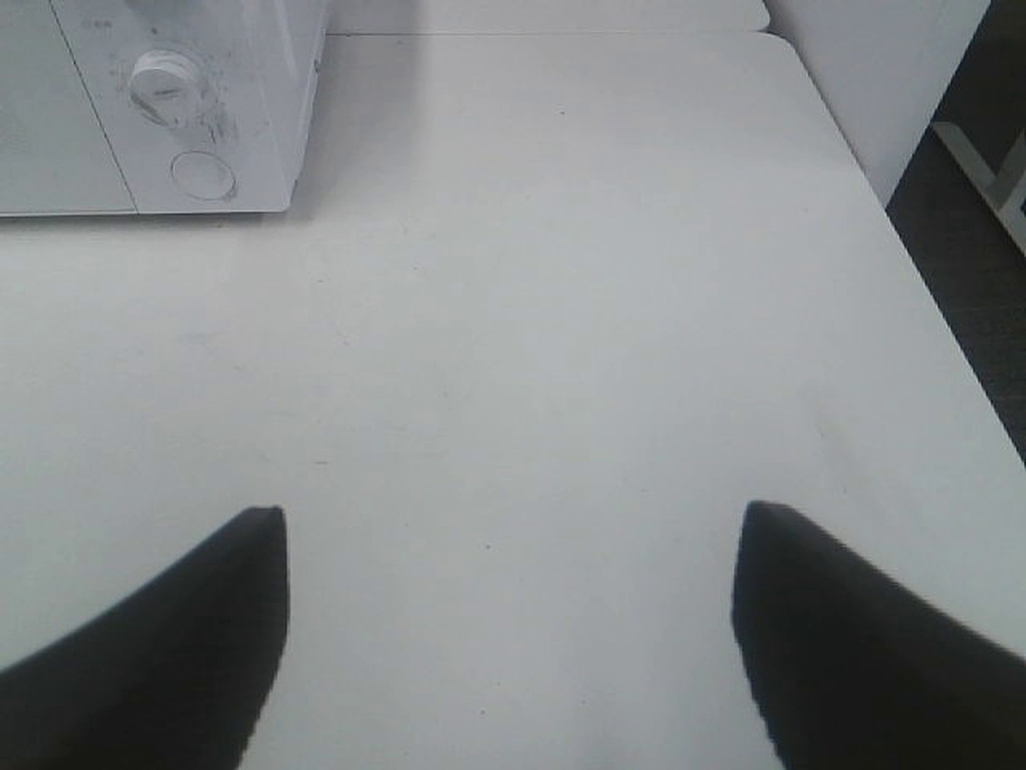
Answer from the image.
[request] What are the camera-frame x, y, z coordinates of the larger white power knob, in cm? The axes are x right, y down, z forward.
[reply] (-17.8, -13.8, 41.9)
[request] How is the round white button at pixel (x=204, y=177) positioned relative to the camera? Give its x, y, z in cm, where the axes are x right, y down, z forward.
[reply] (-18.5, -10.6, 48.5)
